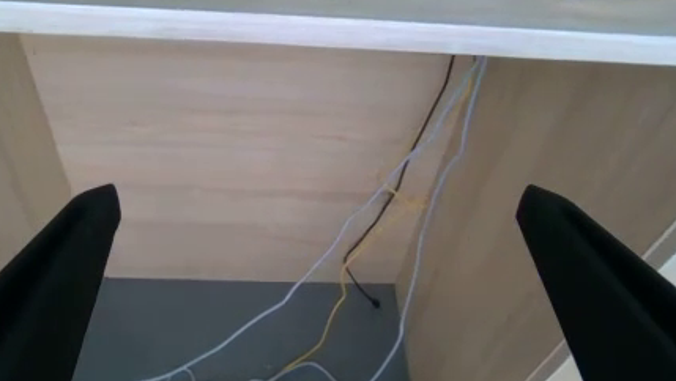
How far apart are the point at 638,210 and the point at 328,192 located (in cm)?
63.4

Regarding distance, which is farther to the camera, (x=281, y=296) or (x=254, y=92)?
(x=281, y=296)

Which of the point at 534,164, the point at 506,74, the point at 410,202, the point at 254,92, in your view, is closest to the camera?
the point at 534,164

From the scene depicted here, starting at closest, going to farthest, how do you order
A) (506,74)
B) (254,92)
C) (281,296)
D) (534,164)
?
(534,164)
(506,74)
(254,92)
(281,296)

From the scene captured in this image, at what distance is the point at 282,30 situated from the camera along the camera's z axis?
0.29m

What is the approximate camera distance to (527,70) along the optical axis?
0.77m

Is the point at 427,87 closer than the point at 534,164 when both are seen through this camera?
No

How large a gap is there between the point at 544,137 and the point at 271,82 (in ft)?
1.44

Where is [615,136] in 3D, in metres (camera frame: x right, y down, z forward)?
(0.289, -0.056, 0.586)

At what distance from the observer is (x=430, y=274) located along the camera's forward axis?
1080 millimetres

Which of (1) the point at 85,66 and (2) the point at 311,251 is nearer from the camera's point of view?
(1) the point at 85,66

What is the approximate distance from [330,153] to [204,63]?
0.29m

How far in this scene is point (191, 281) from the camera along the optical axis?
1.26 metres

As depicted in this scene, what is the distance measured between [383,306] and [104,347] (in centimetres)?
65.8

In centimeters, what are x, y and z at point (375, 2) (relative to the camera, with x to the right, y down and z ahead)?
(2.1, -10.7, 31.0)

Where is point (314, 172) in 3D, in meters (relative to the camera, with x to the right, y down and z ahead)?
(-0.048, -0.035, 1.052)

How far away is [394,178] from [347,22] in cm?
80.0

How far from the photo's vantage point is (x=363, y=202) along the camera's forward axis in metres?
1.12

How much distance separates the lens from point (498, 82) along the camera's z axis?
2.742 ft

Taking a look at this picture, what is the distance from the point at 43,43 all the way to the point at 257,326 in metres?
0.74

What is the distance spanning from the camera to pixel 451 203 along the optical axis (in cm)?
99.1

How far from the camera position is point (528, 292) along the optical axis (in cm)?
72.3

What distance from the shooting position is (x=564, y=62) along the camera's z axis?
68.2 centimetres
